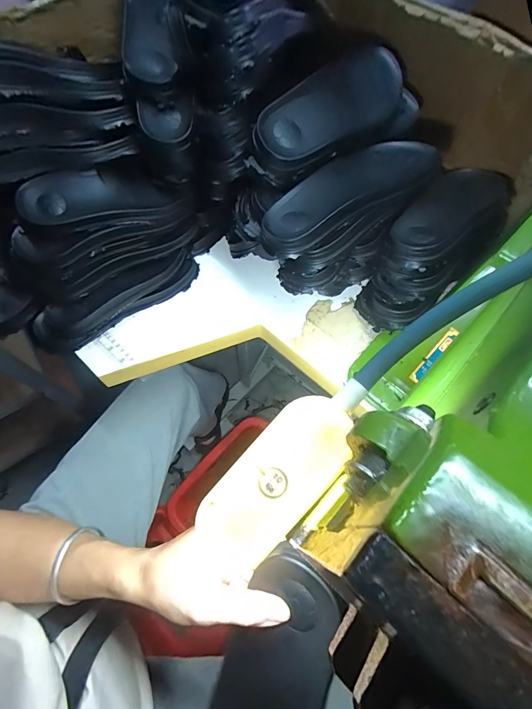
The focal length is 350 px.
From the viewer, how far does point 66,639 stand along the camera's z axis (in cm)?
33.7

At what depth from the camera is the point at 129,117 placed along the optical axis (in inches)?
16.99

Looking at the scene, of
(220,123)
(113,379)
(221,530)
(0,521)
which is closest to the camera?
(221,530)

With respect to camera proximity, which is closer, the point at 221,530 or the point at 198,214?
the point at 221,530

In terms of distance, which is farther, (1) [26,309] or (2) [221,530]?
(1) [26,309]

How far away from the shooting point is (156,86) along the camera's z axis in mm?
405

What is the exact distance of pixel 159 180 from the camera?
45.8 cm

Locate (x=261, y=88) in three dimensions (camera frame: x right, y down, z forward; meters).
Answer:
(-0.005, -0.307, 0.398)

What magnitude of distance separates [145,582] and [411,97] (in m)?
0.62

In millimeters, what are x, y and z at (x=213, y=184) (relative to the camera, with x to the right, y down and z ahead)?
(-81, -264, 535)

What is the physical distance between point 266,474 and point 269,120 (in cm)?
38.4

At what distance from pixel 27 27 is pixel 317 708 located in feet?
2.53

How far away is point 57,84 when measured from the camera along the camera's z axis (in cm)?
40.8

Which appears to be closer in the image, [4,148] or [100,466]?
[4,148]

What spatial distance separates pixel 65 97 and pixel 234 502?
0.51m

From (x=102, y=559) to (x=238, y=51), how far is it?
50.1cm

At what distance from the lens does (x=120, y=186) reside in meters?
0.44

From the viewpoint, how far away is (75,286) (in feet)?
1.49

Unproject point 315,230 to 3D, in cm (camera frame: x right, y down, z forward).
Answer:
(5.2, -13.2, 36.7)

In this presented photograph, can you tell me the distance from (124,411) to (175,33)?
506 mm

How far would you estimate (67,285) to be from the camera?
451 mm

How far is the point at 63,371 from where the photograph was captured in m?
0.93

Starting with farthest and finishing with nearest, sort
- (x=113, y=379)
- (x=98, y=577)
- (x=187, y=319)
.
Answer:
(x=187, y=319), (x=113, y=379), (x=98, y=577)
